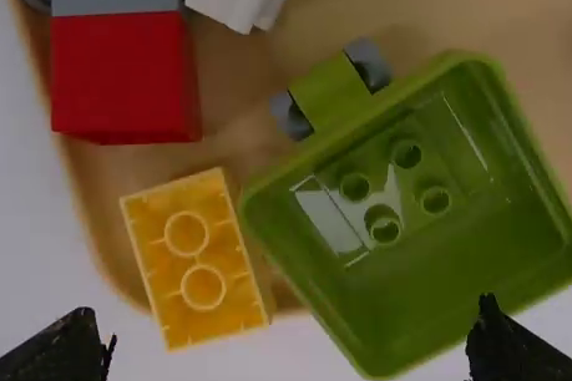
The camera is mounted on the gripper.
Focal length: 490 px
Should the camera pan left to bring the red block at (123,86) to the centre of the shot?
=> yes
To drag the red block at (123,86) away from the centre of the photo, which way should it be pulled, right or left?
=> left
